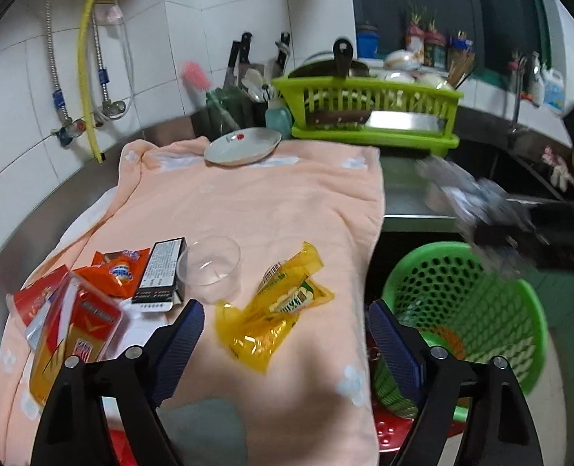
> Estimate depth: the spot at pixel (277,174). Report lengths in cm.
43.0 cm.
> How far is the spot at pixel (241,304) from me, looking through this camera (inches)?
9.1 in.
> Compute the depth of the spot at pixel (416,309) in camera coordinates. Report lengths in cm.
38.5 cm.
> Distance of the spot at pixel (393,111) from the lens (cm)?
41.4 cm.
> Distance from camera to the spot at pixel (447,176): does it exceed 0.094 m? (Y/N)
Y.
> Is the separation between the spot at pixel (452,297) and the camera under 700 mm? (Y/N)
Y.
